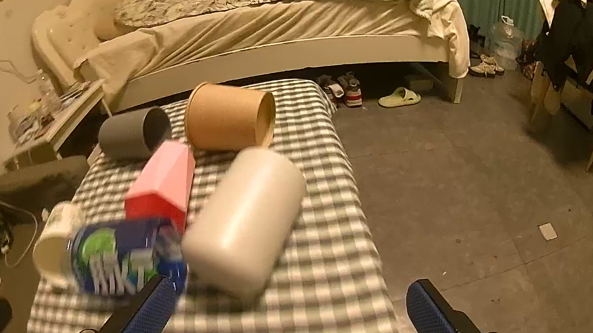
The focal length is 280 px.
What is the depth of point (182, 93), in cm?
121.5
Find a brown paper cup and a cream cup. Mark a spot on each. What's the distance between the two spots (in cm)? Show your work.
Brown paper cup: pixel (229, 116), depth ~ 28.8 cm
Cream cup: pixel (243, 220), depth ~ 18.6 cm
Offset in the image plane ~ 10.9 cm
Depth offset = 28.8 - 18.6 = 10.2 cm
Total distance = sqrt(offset in the image plane**2 + depth offset**2) = sqrt(10.9**2 + 10.2**2) = 14.9 cm
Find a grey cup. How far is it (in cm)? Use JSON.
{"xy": [134, 132], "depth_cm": 31.5}
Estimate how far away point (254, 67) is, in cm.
111.5
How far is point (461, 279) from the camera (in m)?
0.675
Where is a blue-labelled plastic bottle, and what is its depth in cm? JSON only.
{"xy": [125, 256], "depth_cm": 17.6}
